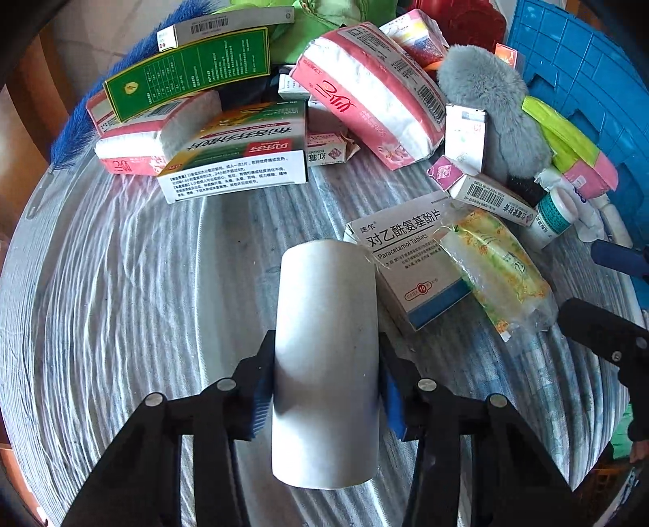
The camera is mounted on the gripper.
Operator: Would the spot at pixel (389, 192) be more than 300 millimetres from the camera in this shot?
(a) No
(b) Yes
Robot: a
Operator: whats closer to the camera the spot at pixel (375, 308) or the spot at pixel (234, 429)
(a) the spot at pixel (234, 429)
(b) the spot at pixel (375, 308)
Robot: a
Operator: What distance is the spot at pixel (423, 80) from the camera at?
(a) 67 millimetres
(b) 136 millimetres
Robot: b
Operator: Estimate the depth separation of the spot at pixel (364, 96) relative to the spot at pixel (344, 243).
(a) 16 millimetres
(b) 68 millimetres
(c) 33 millimetres
(d) 8 millimetres
Robot: c
